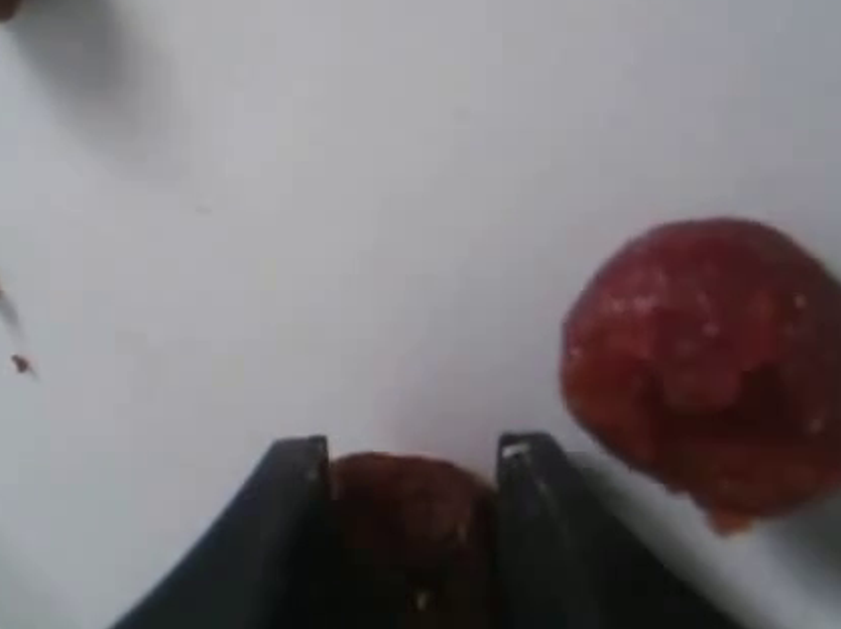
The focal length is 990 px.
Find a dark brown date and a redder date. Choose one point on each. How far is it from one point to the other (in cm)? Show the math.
Dark brown date: pixel (410, 575), depth ≈ 10.6 cm
Redder date: pixel (718, 361), depth ≈ 8.5 cm
Difference in the image plane ≈ 3.6 cm
Depth difference = 10.6 - 8.5 = 2.1 cm
Total distance = √(difference in the image plane² + depth difference²) = √(3.6² + 2.1²) = 4.2 cm
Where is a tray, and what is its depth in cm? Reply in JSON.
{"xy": [426, 49], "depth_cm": 11.1}
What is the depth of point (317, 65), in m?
0.119
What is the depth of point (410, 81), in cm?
11.3
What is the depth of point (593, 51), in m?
0.102
